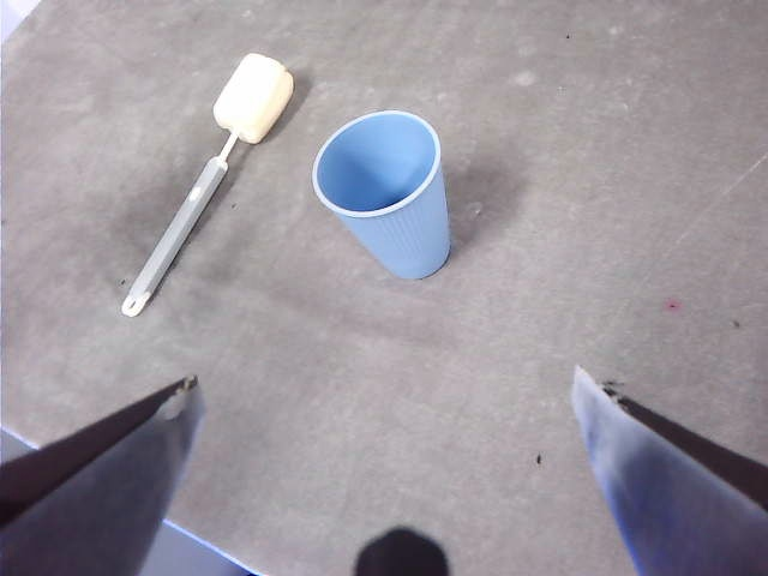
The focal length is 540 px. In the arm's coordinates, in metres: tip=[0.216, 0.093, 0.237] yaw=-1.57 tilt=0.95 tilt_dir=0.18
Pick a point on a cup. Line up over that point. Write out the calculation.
Cup: pixel (377, 173)
Spot straight below the gripper: (480, 530)
Gap right in the image: about -0.049 m
Gap up in the image: about 0.226 m
Image right, in the arm's axes = (cos(yaw), sin(yaw)) = (cos(-1.57), sin(-1.57)) = (0.001, -1.000)
Image up, in the arm's axes = (-sin(yaw), cos(yaw)) = (1.000, 0.001)
Move = gap right * image right + gap up * image up = -0.049 * (0.001, -1.000) + 0.226 * (1.000, 0.001) = (0.226, 0.049) m
Goal = tip + move = (0.216, 0.093) + (0.226, 0.049) = (0.442, 0.142) m
Length of the move = sqrt(0.226^2 + 0.049^2) = 0.231 m
Lined up before the move (within 0.02 m)? 0.231 >= 0.02, so no
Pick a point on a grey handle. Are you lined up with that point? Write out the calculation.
Grey handle: pixel (214, 171)
Spot straight below the gripper: (480, 530)
Gap right in the image: about -0.221 m
Gap up in the image: about 0.308 m
Image right, in the arm's axes = (cos(yaw), sin(yaw)) = (cos(-1.57), sin(-1.57)) = (0.001, -1.000)
Image up, in the arm's axes = (-sin(yaw), cos(yaw)) = (1.000, 0.001)
Move = gap right * image right + gap up * image up = -0.221 * (0.001, -1.000) + 0.308 * (1.000, 0.001) = (0.308, 0.221) m
Goal = tip + move = (0.216, 0.093) + (0.308, 0.221) = (0.524, 0.314) m
Length of the move = sqrt(0.308^2 + 0.221^2) = 0.379 m
Lined up (within 0.02 m)? 0.379 >= 0.02, so no
